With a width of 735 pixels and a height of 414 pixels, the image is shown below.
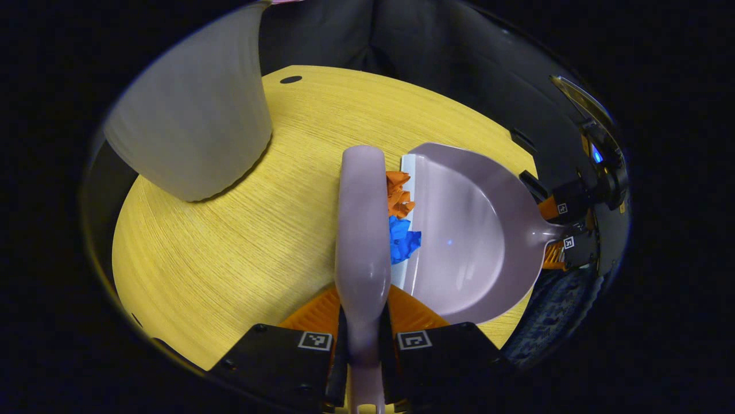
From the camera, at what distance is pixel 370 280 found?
0.314 feet

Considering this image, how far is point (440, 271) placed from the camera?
0.556ft

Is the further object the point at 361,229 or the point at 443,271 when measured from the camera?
the point at 443,271

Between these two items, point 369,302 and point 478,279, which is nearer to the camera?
point 369,302

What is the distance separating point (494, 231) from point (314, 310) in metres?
0.24

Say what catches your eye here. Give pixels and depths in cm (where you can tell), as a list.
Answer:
- dustpan [471,230]
- pale lilac broom [362,230]: 10.8 cm
- blue ball [403,240]

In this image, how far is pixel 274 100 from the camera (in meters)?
0.23

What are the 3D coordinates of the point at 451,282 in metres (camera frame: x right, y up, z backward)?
(0.090, -0.089, -0.166)

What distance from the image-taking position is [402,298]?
0.345 ft

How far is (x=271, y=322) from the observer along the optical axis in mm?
118

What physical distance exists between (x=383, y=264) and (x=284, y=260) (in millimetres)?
97

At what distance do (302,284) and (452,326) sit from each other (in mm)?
125

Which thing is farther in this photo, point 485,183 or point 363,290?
point 485,183

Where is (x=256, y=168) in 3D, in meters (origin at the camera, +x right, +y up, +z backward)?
(-0.128, 0.053, -0.178)

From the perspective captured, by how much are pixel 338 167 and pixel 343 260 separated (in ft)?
0.41

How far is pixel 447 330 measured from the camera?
0.202ft

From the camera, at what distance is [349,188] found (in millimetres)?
118

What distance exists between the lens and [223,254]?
133mm
